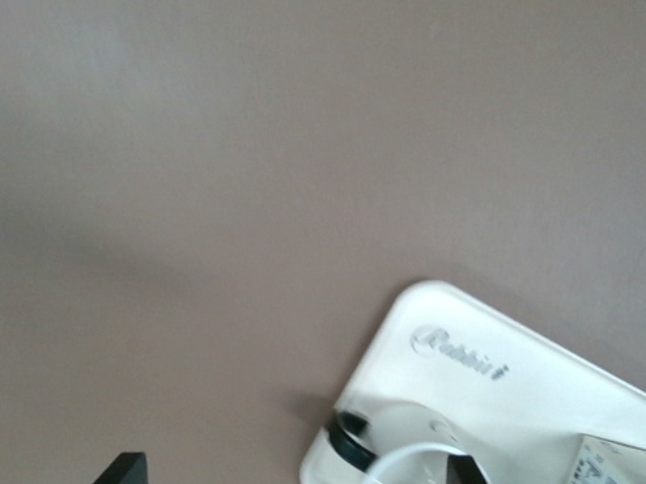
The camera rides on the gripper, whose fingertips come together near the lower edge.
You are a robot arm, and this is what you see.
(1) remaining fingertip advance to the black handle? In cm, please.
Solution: approx. 23.1 centimetres
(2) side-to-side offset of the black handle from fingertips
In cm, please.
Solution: right by 2.4 centimetres
